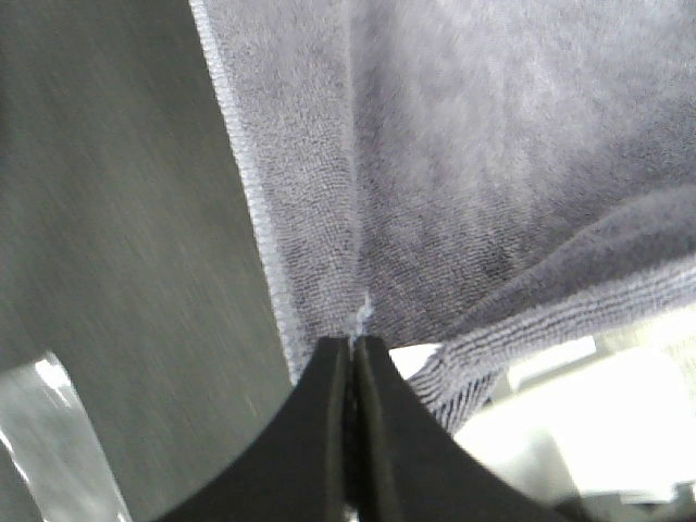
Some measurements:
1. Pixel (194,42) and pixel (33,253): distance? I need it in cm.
14.0
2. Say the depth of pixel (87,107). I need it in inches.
11.0
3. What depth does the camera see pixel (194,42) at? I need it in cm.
27.9
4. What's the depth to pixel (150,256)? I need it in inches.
11.5
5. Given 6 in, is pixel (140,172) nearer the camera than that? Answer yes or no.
no
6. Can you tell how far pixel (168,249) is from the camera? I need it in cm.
29.4
